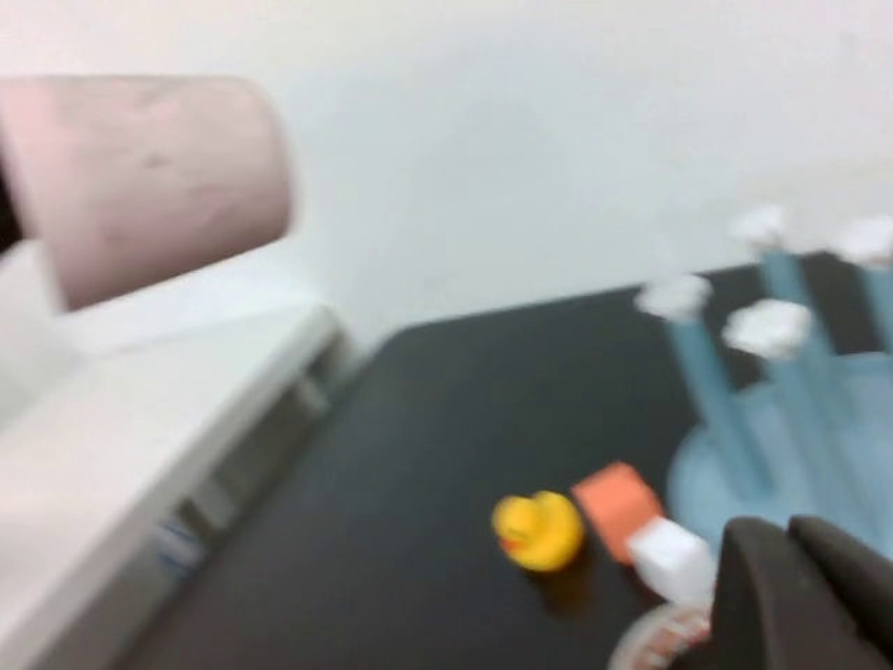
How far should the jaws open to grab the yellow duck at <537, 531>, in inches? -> I'd say 2.0 inches.
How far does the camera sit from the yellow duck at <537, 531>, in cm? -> It's 49.4 centimeters away.
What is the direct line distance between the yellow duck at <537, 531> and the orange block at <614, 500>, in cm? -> About 5.2 centimeters.
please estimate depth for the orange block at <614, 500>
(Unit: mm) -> Approximately 469 millimeters.
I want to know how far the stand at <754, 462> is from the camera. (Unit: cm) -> Around 45.5 centimeters.
